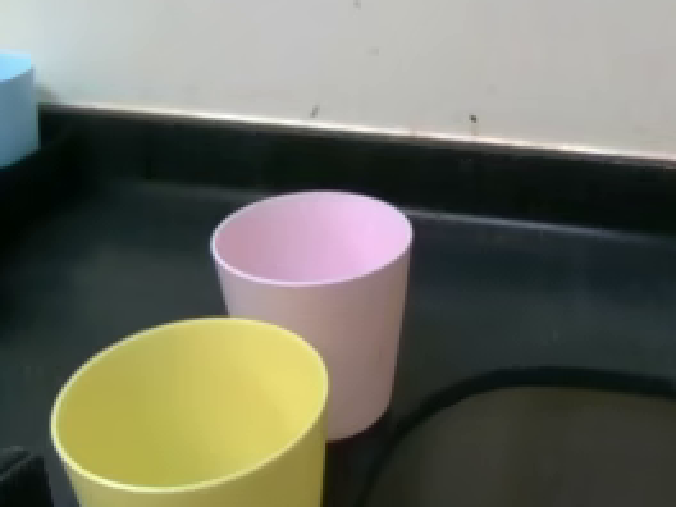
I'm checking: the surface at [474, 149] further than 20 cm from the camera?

yes

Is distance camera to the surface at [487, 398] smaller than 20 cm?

no

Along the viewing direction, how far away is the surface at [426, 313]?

~44.2 cm

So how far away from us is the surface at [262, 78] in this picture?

~54.2 cm

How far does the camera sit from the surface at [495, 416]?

~37.0 cm

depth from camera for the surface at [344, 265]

~36.6 cm

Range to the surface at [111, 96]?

~58.3 cm

